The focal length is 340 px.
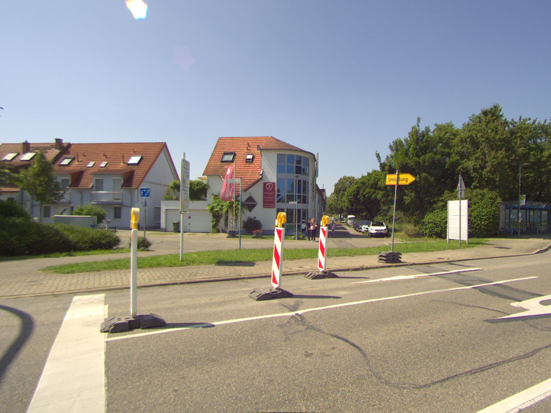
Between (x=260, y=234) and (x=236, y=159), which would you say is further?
(x=236, y=159)

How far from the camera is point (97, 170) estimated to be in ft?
118

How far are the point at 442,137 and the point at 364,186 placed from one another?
10501 mm

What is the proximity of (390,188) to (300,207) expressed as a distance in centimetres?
916

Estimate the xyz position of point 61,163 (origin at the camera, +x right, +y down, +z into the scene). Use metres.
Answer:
(-24.39, -4.72, 39.56)

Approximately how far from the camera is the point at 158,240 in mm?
22147

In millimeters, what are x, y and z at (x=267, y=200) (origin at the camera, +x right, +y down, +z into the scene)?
(-763, -536, 33288)

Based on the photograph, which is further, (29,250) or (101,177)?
(101,177)

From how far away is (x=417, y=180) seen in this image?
27.6 meters

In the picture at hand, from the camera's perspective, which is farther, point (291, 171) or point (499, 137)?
point (291, 171)

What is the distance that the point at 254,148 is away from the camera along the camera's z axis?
36.2 meters

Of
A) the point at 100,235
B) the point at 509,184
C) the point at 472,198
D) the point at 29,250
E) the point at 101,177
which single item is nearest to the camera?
the point at 29,250

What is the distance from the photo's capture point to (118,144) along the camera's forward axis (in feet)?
135

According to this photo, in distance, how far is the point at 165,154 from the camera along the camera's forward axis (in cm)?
4219

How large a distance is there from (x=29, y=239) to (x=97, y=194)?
966 inches

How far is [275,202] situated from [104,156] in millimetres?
21186

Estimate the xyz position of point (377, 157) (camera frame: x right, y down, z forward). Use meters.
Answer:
(9.64, -4.44, 31.56)

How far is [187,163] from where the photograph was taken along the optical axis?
10994 mm

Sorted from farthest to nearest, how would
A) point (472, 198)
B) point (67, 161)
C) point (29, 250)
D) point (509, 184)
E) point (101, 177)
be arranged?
point (67, 161), point (101, 177), point (509, 184), point (472, 198), point (29, 250)

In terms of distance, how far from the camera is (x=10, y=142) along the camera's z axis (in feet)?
143

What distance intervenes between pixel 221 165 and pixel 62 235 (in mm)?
21066

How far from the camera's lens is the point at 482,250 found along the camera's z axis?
1404 centimetres

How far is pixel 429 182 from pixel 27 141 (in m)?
45.1
